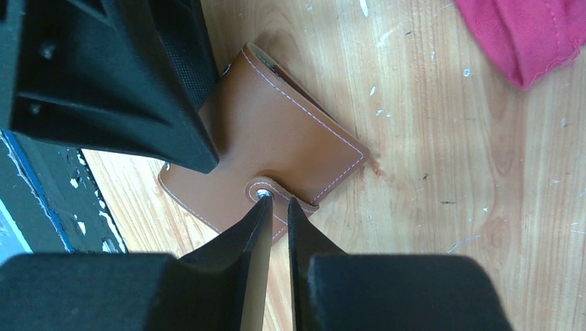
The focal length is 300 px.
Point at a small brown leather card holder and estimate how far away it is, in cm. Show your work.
Position in the image: (289, 153)
Edges: (201, 108), (312, 213)
Size in pixels = √((312 - 201)² + (213 - 108)²) = 153 px
Physical size ≈ 7.9 cm
Distance = focal length × physical size / size in pixels = 300 × 7.9 / 153 = 15.5 cm
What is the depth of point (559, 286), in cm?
15.2
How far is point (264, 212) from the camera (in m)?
0.12
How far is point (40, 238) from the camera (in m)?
0.27
